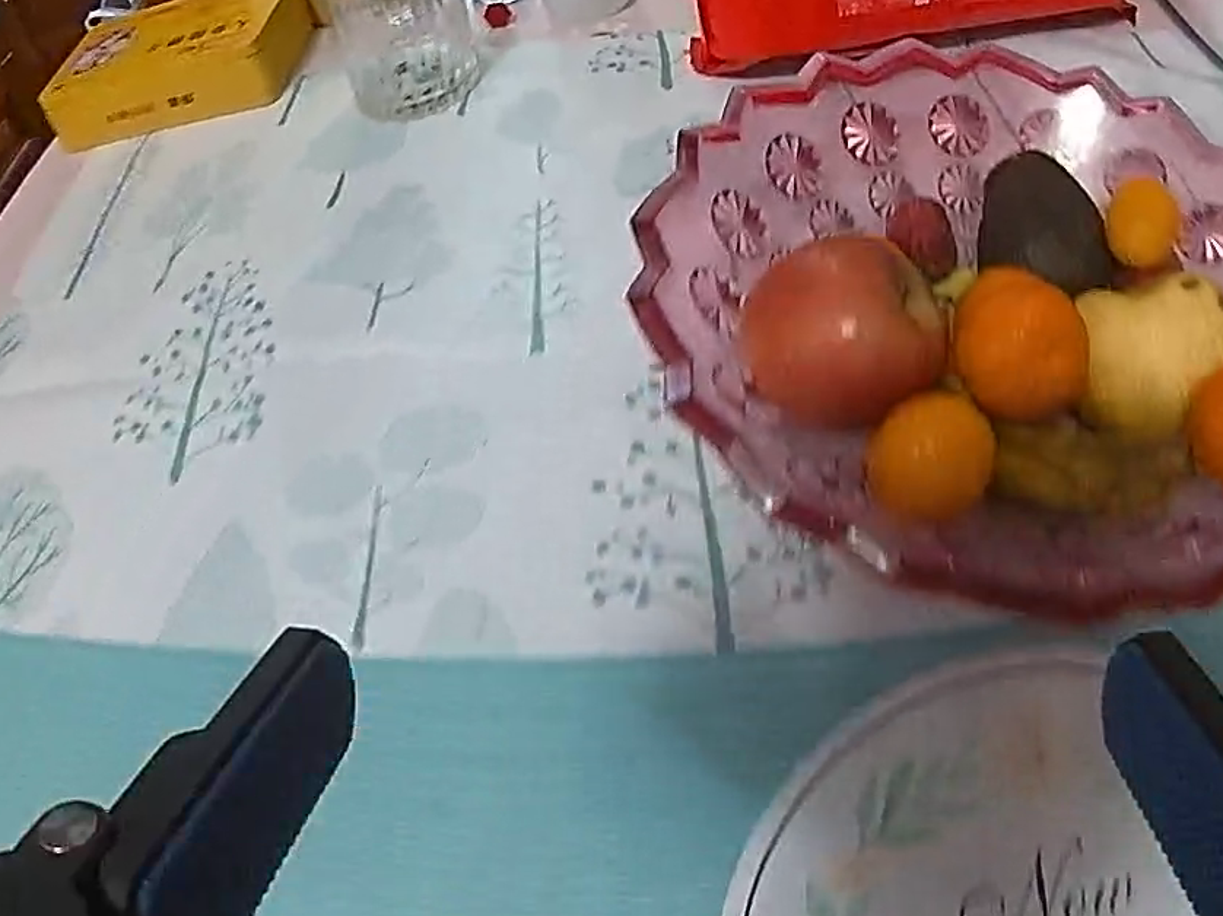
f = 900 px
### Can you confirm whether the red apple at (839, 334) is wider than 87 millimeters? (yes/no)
no

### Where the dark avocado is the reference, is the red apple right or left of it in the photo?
left

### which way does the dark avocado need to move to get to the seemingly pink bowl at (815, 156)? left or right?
left

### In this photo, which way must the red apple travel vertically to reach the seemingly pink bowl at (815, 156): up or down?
up

